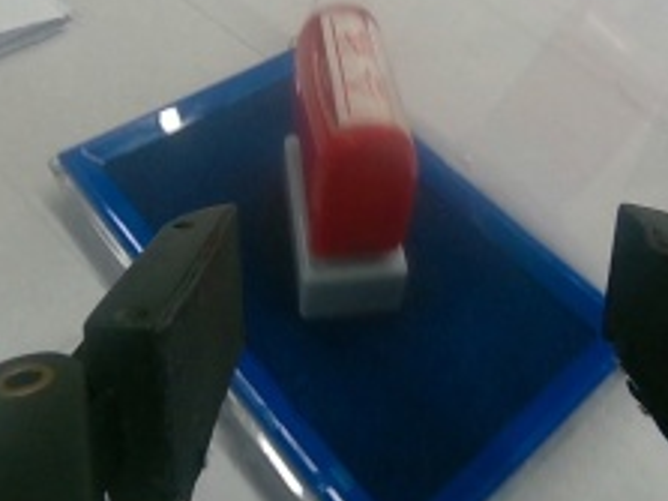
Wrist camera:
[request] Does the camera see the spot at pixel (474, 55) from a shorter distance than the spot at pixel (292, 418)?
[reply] No
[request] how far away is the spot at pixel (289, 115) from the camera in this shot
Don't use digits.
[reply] Nineteen centimetres
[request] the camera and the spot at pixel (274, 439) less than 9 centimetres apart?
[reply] No
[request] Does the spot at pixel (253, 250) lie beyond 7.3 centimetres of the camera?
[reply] Yes
